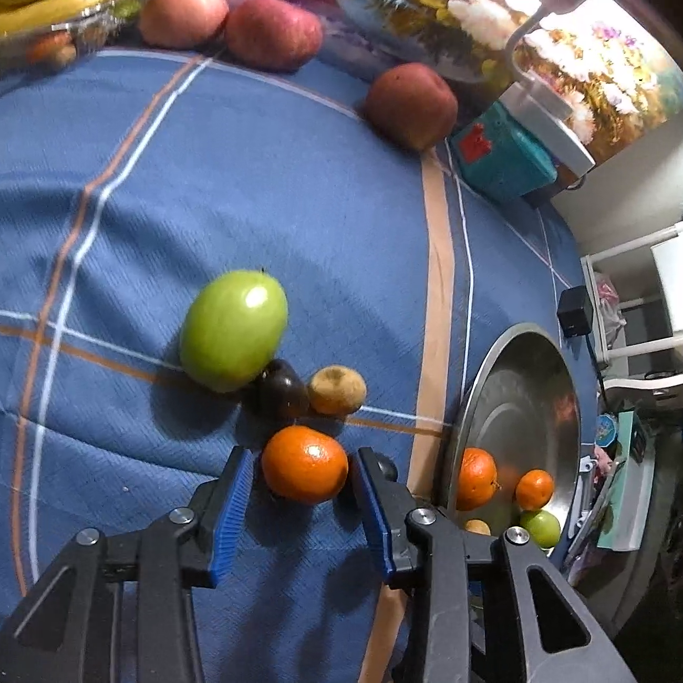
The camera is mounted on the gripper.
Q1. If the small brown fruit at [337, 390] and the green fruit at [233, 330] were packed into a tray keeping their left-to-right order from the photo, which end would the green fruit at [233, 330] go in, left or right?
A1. left

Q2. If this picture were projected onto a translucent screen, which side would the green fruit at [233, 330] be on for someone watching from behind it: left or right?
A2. right

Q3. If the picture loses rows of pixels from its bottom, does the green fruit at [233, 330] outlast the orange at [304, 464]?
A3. yes

